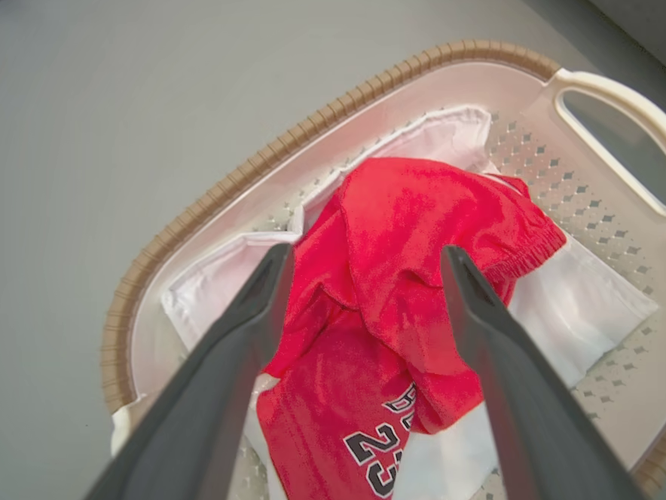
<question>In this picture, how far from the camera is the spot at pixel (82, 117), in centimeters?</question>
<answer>39.7 cm</answer>
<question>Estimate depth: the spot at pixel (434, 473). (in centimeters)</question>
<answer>21.5 cm</answer>
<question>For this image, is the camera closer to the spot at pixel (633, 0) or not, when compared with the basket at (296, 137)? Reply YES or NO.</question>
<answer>NO</answer>
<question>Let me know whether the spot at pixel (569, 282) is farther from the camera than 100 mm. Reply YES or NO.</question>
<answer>YES</answer>
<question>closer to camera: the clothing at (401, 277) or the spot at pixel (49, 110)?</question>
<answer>The clothing at (401, 277)</answer>
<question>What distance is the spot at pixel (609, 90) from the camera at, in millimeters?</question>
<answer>187 mm</answer>
